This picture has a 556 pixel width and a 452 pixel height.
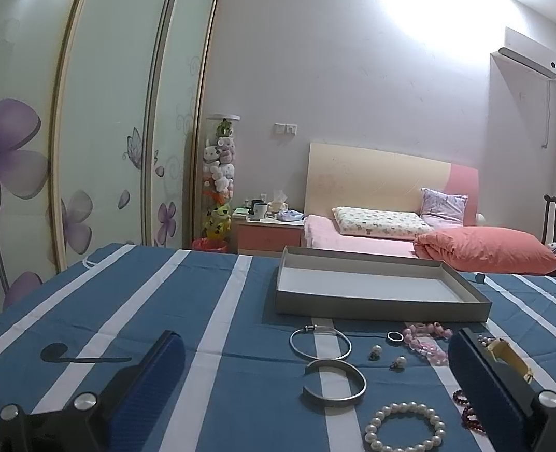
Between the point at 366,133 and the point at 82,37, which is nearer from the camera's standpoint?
the point at 82,37

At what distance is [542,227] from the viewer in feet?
8.032

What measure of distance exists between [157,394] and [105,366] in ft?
0.812

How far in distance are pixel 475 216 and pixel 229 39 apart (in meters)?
2.527

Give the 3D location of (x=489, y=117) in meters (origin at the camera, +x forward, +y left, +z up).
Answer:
(2.280, -1.854, 1.016)

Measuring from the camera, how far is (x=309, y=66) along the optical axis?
2.279 metres

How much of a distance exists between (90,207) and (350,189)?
1.838 meters

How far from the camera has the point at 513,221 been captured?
8.042 ft

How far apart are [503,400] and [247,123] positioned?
249.2 centimetres

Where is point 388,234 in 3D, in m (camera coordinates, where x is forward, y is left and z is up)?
(2.001, -0.721, -0.052)

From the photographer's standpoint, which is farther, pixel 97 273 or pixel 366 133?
pixel 366 133

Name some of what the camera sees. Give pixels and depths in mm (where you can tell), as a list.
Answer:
- pearl bracelet [405, 429]
- small ring [395, 336]
- thin silver bangle [319, 341]
- shallow grey box [382, 307]: 400 mm
- silver cuff [333, 383]: 283 mm

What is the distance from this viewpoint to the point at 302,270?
1.899 feet

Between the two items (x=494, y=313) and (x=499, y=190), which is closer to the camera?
(x=494, y=313)

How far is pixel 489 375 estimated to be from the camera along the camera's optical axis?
0.069 m

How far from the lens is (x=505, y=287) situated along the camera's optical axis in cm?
53.4

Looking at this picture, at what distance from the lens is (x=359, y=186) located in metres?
2.392

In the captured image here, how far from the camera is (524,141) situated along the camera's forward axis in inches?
90.63
